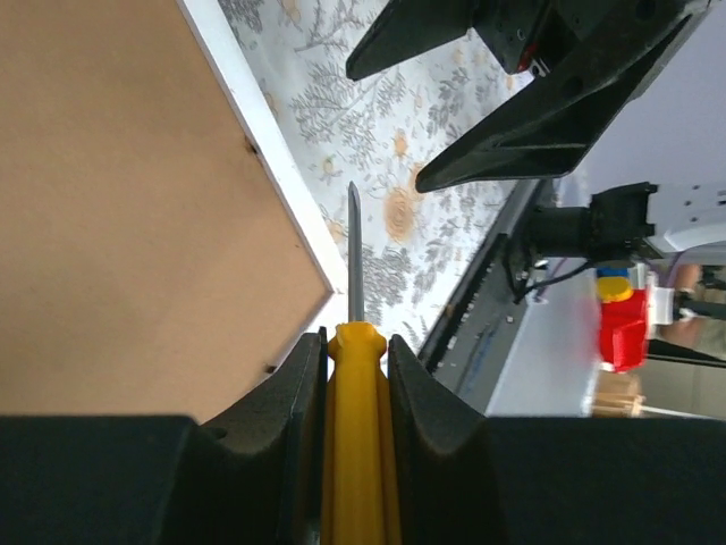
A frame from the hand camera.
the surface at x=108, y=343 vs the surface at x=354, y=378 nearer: the surface at x=354, y=378
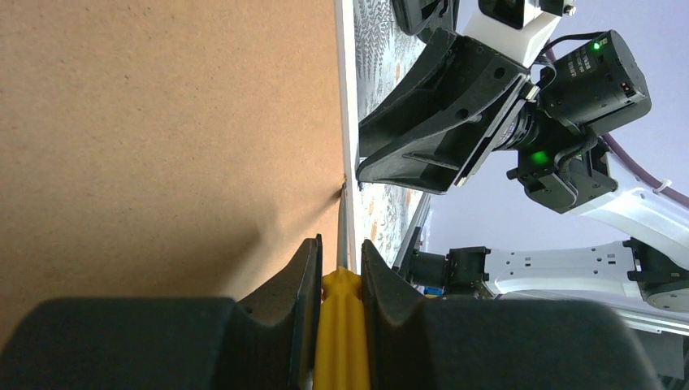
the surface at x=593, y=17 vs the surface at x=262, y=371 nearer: the surface at x=262, y=371
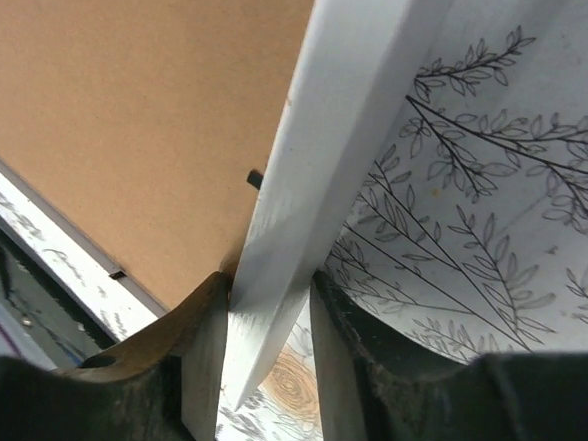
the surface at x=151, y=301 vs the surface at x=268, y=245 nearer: the surface at x=268, y=245
